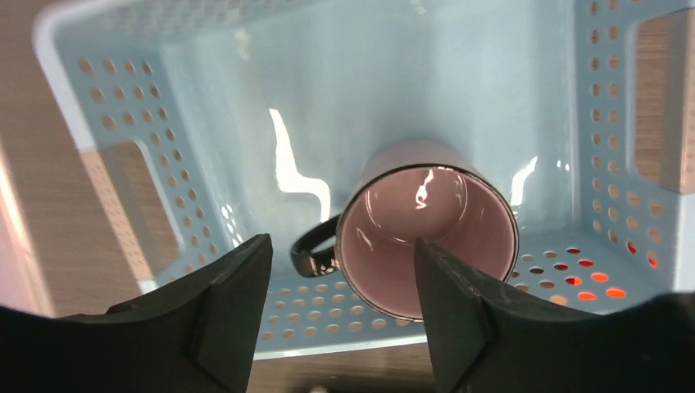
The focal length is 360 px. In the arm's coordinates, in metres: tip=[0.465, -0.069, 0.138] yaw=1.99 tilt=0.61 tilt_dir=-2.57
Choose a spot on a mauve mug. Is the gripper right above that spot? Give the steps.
Mauve mug: at (423, 196)
Going straight down, the gripper lands at: (358, 180)
Gap right in the image ≈ 0.047 m
Gap up in the image ≈ -0.010 m
Image right, in the arm's axes = (cos(yaw), sin(yaw)) = (cos(1.99), sin(1.99)) = (-0.407, 0.913)
Image up, in the arm's axes = (-sin(yaw), cos(yaw)) = (-0.913, -0.407)
Move = gap right × image right + gap up × image up = 0.047 × (-0.407, 0.913) + (-0.010) × (-0.913, -0.407) = (-0.010, 0.047) m
Goal = tip + move = (0.465, -0.069) + (-0.010, 0.047) = (0.455, -0.022) m
Length of the move = √((-0.010)² + 0.047²) = 0.048 m
Lined up (within 0.02 m)? 0.048 ≥ 0.02, so no
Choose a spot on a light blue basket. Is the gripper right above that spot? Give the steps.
Light blue basket: at (466, 74)
Going straight down, the gripper lands at: (358, 180)
Gap right in the image ≈ 0.071 m
Gap up in the image ≈ 0.073 m
Image right, in the arm's axes = (cos(yaw), sin(yaw)) = (cos(1.99), sin(1.99)) = (-0.407, 0.913)
Image up, in the arm's axes = (-sin(yaw), cos(yaw)) = (-0.913, -0.407)
Move = gap right × image right + gap up × image up = 0.071 × (-0.407, 0.913) + 0.073 × (-0.913, -0.407) = (-0.096, 0.035) m
Goal = tip + move = (0.465, -0.069) + (-0.096, 0.035) = (0.369, -0.034) m
Length of the move = √((-0.096)² + 0.035²) = 0.102 m
Lined up (within 0.02 m)? 0.102 ≥ 0.02, so no
